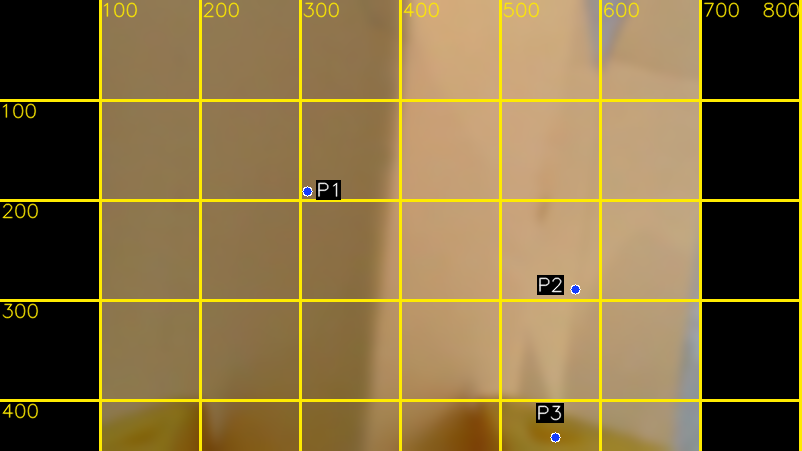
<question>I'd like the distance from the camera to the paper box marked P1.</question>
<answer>0.083 m.</answer>
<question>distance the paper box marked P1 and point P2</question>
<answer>0.210 m.</answer>
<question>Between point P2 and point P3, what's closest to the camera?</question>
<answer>Point P3.</answer>
